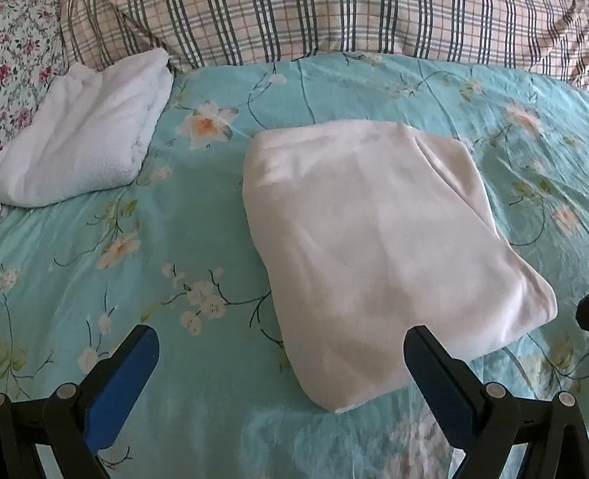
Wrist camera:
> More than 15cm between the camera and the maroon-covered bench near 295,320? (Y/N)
I don't see the maroon-covered bench anywhere in the frame.
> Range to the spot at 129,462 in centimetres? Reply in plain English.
That's 16.9cm.
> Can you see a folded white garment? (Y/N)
Y.
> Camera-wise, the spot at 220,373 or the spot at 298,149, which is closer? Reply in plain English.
The spot at 220,373 is nearer.
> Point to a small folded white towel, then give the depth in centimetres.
90,136, 36.1cm
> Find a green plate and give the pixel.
I don't see the green plate anywhere in the frame.
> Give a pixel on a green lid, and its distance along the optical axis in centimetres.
I can't find the green lid in this picture.
